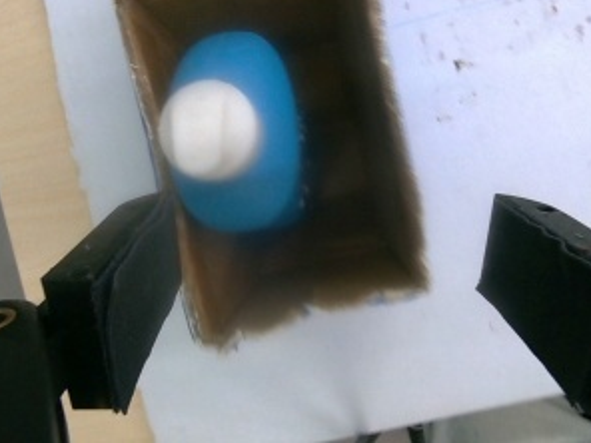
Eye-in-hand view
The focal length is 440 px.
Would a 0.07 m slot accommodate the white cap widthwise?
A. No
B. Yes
B
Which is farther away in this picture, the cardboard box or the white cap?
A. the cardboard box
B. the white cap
A
